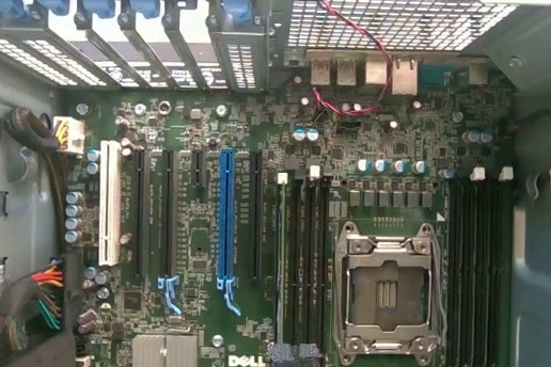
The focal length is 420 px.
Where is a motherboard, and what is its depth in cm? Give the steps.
Pixel: (241, 225)
Edge pixels: (69, 246), (496, 246)
Size in the image = 496 − 69 = 427 px
Physical size ≈ 30.9 cm
Distance from the camera = focal length × physical size / size in the image = 420 × 30.9 / 427 = 30.4 cm
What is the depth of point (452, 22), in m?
0.228
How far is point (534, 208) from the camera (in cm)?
28.8
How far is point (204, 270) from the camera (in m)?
0.304
